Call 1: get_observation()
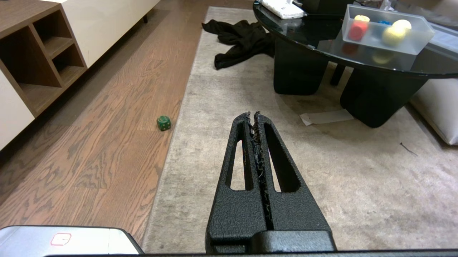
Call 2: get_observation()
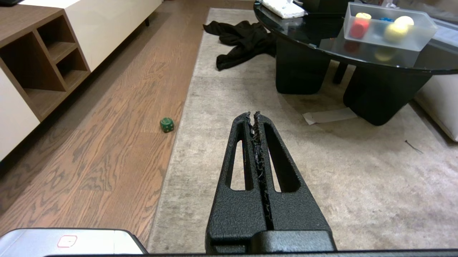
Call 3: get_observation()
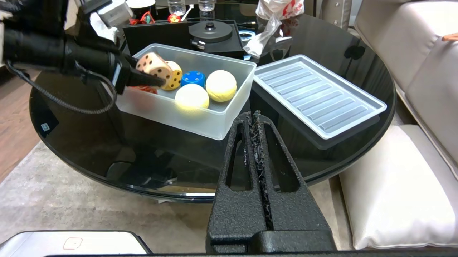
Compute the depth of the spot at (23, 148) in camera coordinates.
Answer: 37.9 inches.
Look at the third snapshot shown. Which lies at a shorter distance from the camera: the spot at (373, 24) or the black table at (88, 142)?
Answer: The black table at (88, 142).
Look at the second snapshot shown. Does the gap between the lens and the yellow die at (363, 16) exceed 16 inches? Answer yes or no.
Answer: Yes.
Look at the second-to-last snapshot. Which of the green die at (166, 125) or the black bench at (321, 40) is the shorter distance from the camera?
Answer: The black bench.
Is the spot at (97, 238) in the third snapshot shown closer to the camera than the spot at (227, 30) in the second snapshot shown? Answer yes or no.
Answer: Yes.
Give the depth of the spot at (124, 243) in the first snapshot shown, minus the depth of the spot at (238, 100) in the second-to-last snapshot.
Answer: -29.3 inches.
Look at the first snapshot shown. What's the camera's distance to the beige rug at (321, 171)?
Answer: 35.5 inches.
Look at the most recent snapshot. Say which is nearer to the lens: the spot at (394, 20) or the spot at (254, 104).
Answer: The spot at (254, 104).
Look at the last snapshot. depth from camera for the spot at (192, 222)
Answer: 28.8 inches.
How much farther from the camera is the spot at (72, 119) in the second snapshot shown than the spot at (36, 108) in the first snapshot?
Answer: 6.9 inches.
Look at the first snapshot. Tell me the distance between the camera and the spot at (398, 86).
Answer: 35.8 inches.
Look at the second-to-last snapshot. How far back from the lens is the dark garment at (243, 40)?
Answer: 60.6 inches.
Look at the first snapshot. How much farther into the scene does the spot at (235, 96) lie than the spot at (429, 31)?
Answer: 21.3 inches.
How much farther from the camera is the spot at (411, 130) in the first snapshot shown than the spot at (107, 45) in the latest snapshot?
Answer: 30.3 inches.
